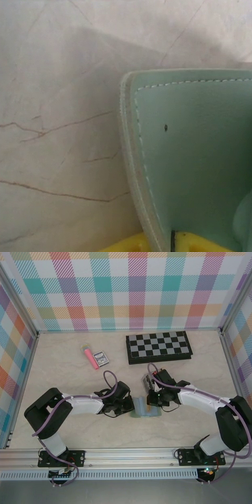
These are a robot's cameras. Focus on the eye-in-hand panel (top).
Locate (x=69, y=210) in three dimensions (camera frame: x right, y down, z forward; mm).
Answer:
(-14, 21, 80)

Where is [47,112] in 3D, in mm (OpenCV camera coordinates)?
(-17, -3, 71)

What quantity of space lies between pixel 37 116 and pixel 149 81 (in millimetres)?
27

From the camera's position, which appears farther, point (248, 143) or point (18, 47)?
point (248, 143)

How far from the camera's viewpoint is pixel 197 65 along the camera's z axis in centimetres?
8.7

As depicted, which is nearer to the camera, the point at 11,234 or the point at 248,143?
the point at 11,234

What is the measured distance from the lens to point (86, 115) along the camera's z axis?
2.98 inches

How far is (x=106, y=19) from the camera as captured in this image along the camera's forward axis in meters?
0.072

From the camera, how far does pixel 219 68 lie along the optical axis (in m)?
0.091

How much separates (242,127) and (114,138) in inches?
1.59

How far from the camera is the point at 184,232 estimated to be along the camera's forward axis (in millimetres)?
90

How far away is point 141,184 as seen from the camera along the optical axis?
0.070 meters

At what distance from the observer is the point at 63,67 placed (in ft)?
0.232

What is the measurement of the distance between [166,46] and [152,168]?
1.24 inches

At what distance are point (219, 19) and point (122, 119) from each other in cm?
4.3

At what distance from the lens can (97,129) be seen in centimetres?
7.8

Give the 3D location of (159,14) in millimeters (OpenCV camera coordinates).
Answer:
(8, -28, 78)

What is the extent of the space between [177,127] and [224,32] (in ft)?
0.105

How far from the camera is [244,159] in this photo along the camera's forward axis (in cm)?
9.6
